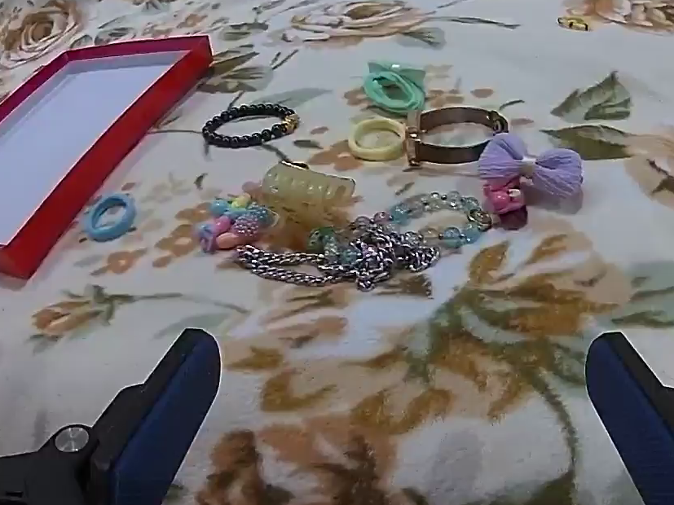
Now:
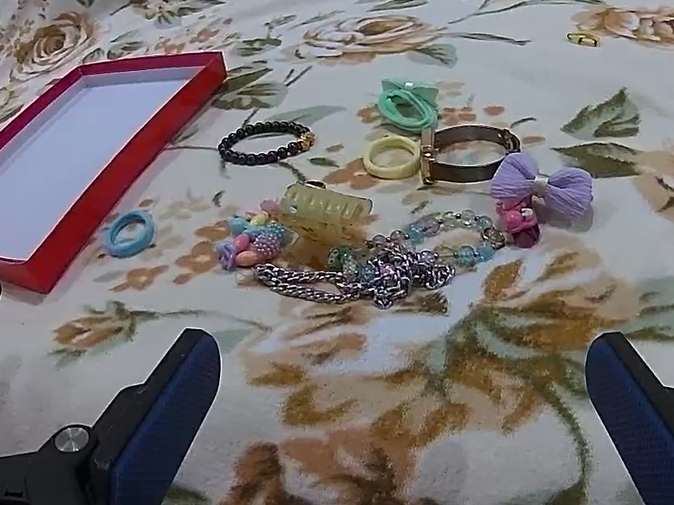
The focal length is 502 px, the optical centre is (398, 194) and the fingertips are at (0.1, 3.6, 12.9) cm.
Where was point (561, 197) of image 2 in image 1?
[550, 177]
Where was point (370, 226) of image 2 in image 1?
[353, 207]
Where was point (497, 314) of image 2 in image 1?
[483, 297]
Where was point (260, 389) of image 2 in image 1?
[237, 374]
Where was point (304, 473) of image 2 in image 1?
[282, 462]
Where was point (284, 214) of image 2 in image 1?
[265, 195]
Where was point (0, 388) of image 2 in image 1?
out of view
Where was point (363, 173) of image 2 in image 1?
[347, 154]
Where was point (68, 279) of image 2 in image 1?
[49, 264]
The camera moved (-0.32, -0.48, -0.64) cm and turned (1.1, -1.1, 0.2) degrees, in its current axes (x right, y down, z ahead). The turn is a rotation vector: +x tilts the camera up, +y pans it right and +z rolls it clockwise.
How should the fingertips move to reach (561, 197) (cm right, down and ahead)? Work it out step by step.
Match in image 1: (550, 177)
Lens distortion: small
Corrected for the turn = (550, 177) rotated by (-1.1, 1.1, -0.2) degrees = (560, 186)
Disparity in y = 186 − 197 = -11 px
Pixels from centre = 186 − 194 = -8 px
Depth = (focal length × move down − pixels from centre × move ahead) / disparity = (502 × (-0.48) − (-8) × (-0.64)) / (-11) = (-240.96 − 5.12) / (-11) = -246.08 / (-11) = 22.4 cm
Right of the camera ≈ 7.5 cm
Down from the camera ≈ 0.1 cm
Offset = (right, down, depth) − fingertips = (7.5, 0.1, 22.4) − (0.1, 3.6, 12.9) = (7.4, -3.5, 9.5) cm
Is that point where the fingertips would close? no
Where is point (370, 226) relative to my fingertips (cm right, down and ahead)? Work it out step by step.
Match in image 1: (353, 207)
Lens distortion: small
Corrected for the turn = (353, 207) rotated by (-1.1, 1.1, -0.2) degrees = (363, 217)
Disparity in y = 217 − 226 = -9 px, too small to triangulate
Depth ≈ 26.2 cm
Right of the camera = (x − centre x) × depth / focal length = (370 − 398) × 26.2 / 502 = -1.5 cm
Down from the camera = (y − centre y) × depth / focal length = (226 − 194) × 26.2 / 502 = 1.7 cm
Offset = (right, down, depth) − fingertips = (-1.5, 1.7, 26.2) − (0.1, 3.6, 12.9) = (-1.6, -1.9, 13.3) cm
Is that point where the fingertips would close? no
